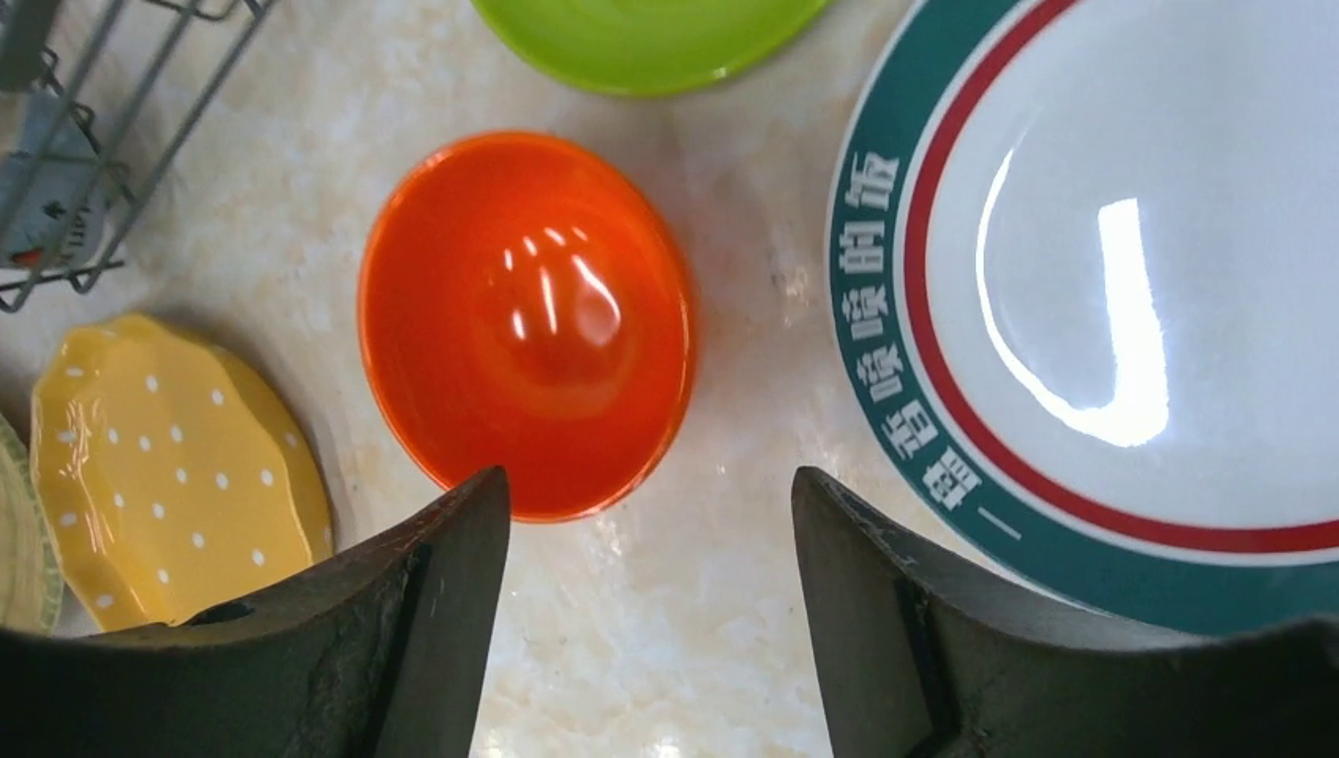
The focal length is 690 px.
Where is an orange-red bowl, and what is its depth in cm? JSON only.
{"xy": [528, 292], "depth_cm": 22.2}
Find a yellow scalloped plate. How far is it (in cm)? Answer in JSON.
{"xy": [174, 466], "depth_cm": 33.6}
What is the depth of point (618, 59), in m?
0.213
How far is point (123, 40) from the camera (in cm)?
30.7
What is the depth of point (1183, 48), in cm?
16.6
